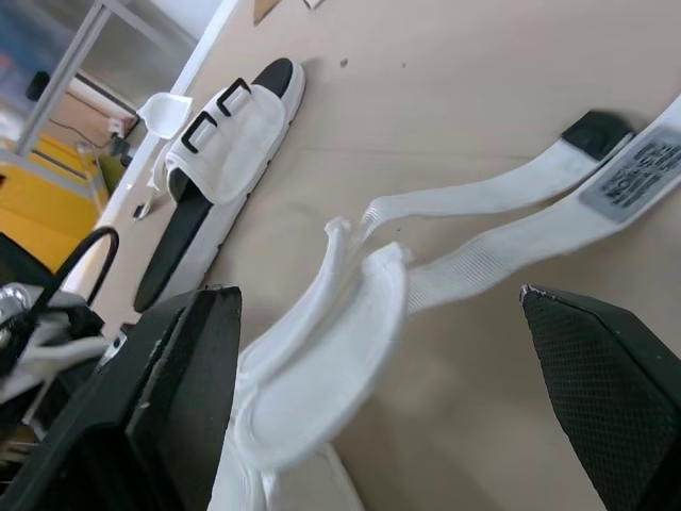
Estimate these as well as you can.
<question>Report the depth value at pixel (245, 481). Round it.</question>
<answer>15 cm.</answer>
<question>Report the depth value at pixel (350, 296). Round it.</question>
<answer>15 cm.</answer>
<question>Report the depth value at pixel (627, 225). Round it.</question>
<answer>14 cm.</answer>
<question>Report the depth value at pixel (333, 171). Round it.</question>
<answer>29 cm.</answer>
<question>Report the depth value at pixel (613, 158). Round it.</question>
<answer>16 cm.</answer>
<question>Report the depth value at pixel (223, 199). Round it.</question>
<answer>33 cm.</answer>
